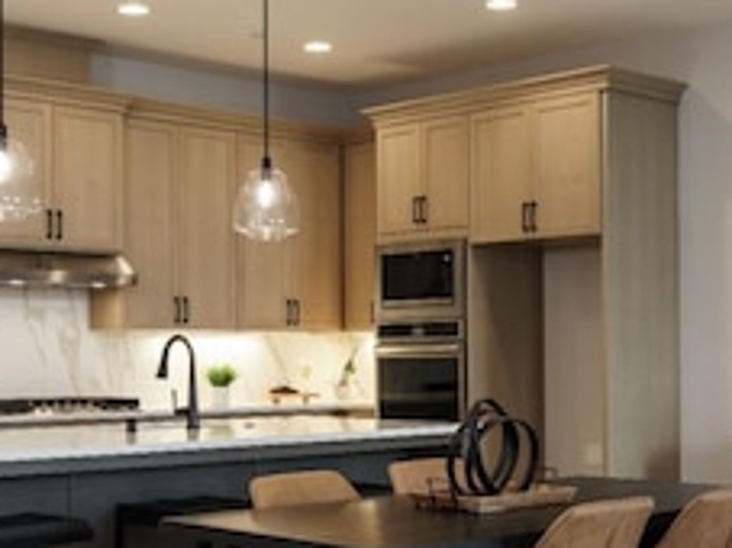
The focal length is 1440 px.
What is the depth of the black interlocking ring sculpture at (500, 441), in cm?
422.7
